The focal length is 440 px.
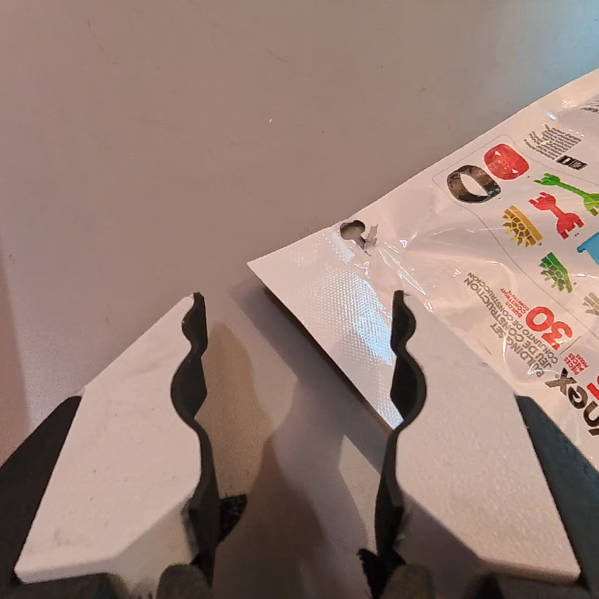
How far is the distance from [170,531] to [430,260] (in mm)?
165

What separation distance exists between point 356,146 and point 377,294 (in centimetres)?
8.7

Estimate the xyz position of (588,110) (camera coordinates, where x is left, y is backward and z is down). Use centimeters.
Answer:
(-15.0, -23.7, -9.5)

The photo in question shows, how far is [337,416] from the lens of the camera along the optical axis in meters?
0.159

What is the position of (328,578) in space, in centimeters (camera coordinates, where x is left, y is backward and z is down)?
(-0.9, -13.3, 9.1)

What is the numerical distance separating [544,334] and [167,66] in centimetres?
21.4

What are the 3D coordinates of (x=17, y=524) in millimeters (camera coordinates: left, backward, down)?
(43, -63, 34)

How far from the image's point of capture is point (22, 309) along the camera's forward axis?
0.505 feet

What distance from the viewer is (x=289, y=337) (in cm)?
17.0

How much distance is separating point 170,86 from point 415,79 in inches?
5.33

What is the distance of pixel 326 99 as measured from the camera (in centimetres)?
23.7

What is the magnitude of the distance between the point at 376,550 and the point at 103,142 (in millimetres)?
193

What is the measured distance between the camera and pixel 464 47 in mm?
286

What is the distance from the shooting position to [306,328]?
0.162 meters

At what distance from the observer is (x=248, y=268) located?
0.181m

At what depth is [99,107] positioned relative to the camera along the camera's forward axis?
0.203 meters

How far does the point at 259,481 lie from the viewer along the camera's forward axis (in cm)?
14.3
